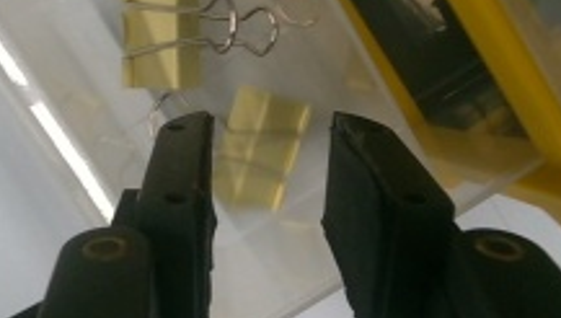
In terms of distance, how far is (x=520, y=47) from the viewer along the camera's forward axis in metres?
0.13

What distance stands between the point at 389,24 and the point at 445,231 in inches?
6.07

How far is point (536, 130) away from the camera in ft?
0.44

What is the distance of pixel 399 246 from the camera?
7.9 centimetres

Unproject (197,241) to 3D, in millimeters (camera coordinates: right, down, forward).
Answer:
(-12, 12, 79)

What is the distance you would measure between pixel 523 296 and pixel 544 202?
3.18 inches

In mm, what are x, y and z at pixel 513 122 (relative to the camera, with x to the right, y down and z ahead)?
(71, -11, 179)

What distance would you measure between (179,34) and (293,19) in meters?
0.06

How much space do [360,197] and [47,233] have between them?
183mm

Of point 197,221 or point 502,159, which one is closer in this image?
point 197,221

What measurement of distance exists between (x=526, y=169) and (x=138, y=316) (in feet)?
0.38

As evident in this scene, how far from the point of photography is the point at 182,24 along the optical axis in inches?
7.45

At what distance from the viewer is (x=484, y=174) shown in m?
0.16

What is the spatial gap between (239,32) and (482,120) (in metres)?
0.10

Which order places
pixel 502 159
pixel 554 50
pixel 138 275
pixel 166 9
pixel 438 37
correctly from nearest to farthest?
pixel 138 275, pixel 554 50, pixel 502 159, pixel 166 9, pixel 438 37

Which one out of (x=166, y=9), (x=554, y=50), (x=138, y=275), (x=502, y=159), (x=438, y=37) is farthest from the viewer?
(x=438, y=37)

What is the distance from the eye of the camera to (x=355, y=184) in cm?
9.2

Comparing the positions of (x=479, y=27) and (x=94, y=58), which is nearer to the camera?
(x=479, y=27)

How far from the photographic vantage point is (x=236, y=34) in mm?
229

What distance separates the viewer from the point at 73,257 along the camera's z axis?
0.224ft

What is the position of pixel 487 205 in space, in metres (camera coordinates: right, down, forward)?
(0.092, 0.021, 0.262)

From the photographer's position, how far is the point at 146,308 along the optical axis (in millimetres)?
61

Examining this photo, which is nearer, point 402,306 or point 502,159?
point 402,306
